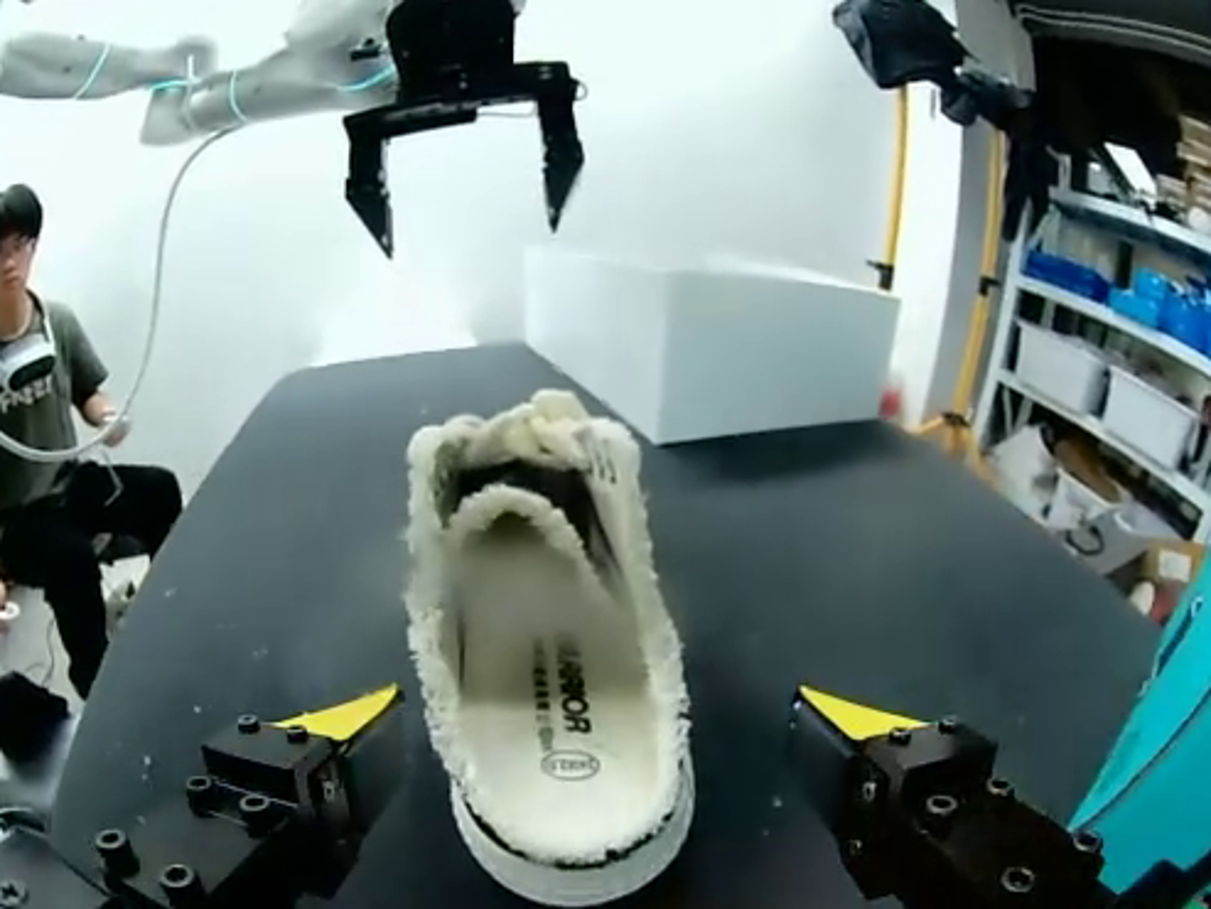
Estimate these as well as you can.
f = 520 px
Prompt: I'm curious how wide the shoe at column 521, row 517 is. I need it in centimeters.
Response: ~7.5cm

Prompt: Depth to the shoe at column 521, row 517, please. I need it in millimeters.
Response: ~175mm

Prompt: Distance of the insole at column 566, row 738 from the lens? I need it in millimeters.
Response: ~148mm

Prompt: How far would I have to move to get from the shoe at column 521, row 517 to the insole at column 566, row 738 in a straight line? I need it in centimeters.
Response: ~7.4cm

